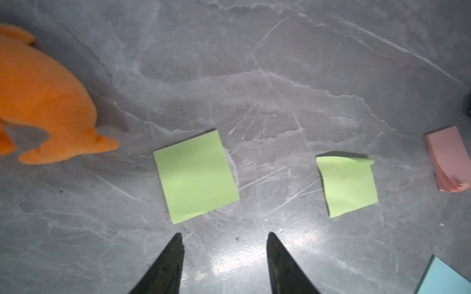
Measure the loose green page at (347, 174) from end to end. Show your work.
Actual size ≈ 7.1 cm
Endpoints: (342, 152), (356, 209)
Apparent size = sqrt((356 - 342)^2 + (209 - 152)^2) = 59 px
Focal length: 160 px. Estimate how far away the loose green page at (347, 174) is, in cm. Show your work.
Depth = focal length * actual size / apparent size = 160 * 7.1 / 59 = 19.3 cm
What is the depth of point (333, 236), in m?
0.206
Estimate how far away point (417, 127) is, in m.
0.231
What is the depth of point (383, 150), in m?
0.222
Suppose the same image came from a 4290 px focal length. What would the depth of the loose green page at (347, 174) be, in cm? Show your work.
Depth = focal length * actual size / apparent size = 4290 * 7.1 / 59 = 516.3 cm
